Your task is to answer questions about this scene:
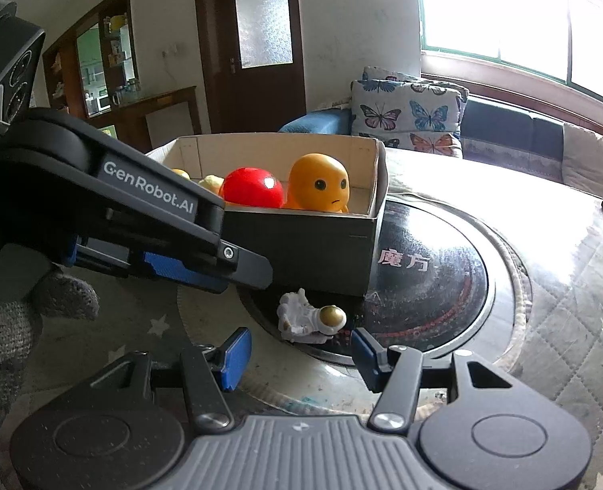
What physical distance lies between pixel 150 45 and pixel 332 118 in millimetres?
2016

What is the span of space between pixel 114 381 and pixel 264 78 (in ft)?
8.137

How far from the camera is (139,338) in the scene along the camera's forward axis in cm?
19.3

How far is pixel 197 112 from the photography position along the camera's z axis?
2.267m

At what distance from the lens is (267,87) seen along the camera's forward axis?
7.035 ft

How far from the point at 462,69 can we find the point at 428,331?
2.473m

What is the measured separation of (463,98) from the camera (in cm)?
130.7

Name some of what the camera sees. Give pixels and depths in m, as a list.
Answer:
- red egg (253, 188): 0.216 m
- black disc (433, 289): 0.224 m
- small astronaut figurine (313, 321): 0.181 m
- box (301, 241): 0.202 m

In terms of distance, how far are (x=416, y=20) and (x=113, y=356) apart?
2108mm

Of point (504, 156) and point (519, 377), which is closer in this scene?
point (519, 377)

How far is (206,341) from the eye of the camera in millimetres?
192

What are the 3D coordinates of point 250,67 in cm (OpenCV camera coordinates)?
(-40.9, -145.2, 210.7)

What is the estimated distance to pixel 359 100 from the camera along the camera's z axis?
4.833ft

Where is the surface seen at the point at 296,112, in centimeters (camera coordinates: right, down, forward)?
(-4.1, -102.3, 213.5)

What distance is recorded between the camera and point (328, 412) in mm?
146

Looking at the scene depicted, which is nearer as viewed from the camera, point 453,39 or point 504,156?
point 504,156

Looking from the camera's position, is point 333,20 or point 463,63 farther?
point 463,63

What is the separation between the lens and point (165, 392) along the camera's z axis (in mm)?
142
